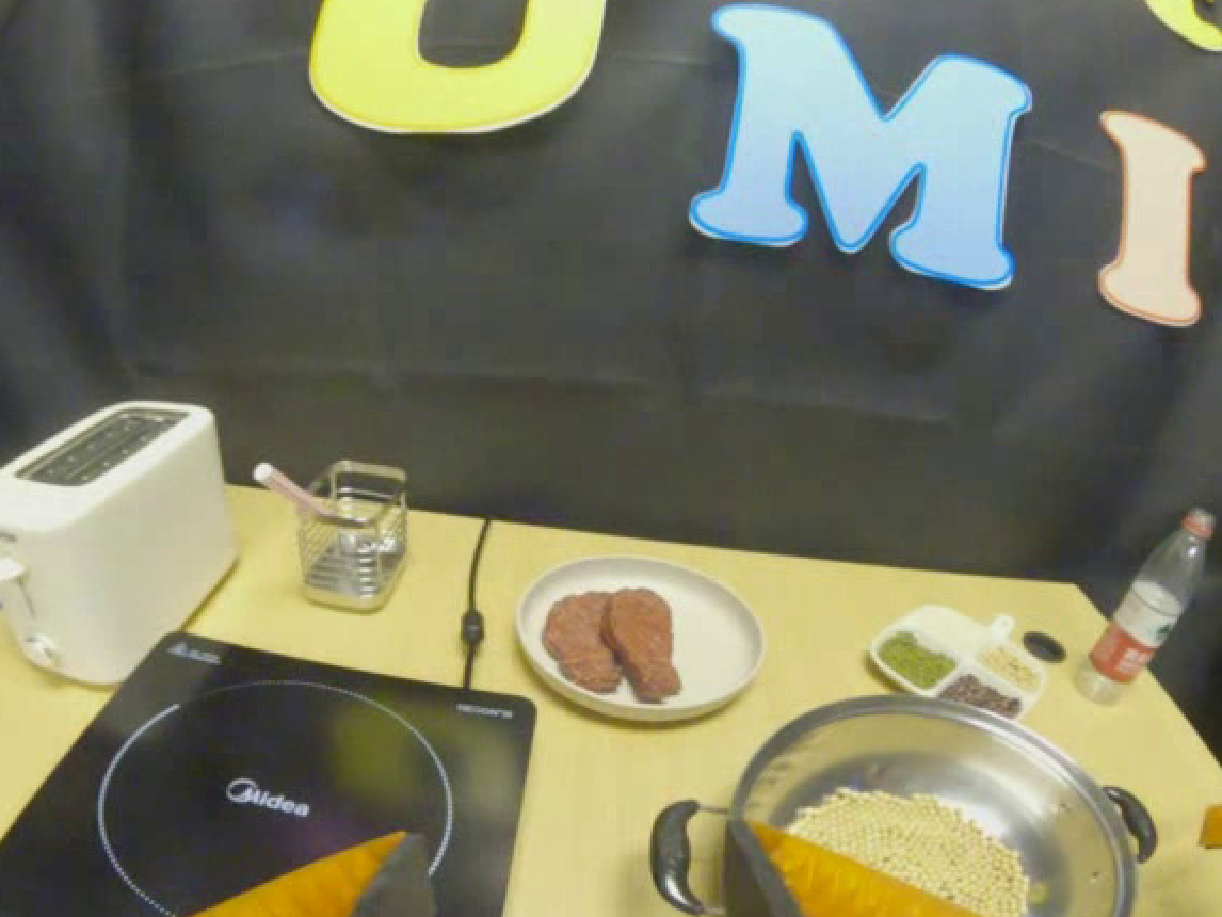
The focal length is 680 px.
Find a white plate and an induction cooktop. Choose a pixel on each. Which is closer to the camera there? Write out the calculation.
White plate: pixel (719, 632), depth ~ 60.7 cm
Induction cooktop: pixel (254, 760), depth ~ 35.3 cm
Depths: 35.3 < 60.7
Closer to the camera: induction cooktop
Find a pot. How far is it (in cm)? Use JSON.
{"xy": [898, 745], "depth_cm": 42.1}
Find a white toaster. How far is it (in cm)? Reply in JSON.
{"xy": [103, 515], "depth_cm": 39.9}
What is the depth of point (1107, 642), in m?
0.532
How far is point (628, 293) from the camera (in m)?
0.667
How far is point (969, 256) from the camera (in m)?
0.620
